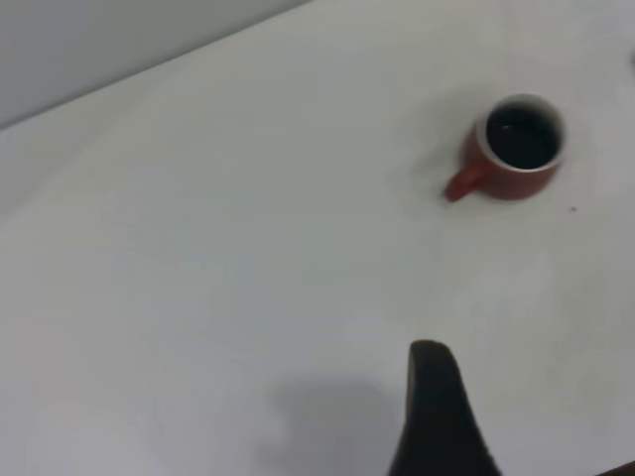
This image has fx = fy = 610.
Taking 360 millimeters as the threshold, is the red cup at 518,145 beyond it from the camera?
Yes.
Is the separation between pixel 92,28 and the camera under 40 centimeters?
No.
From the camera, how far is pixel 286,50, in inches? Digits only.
28.1
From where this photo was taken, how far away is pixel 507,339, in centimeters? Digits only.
62.3
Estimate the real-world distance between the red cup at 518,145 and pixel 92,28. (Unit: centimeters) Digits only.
46.2
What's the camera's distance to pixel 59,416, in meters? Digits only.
0.656
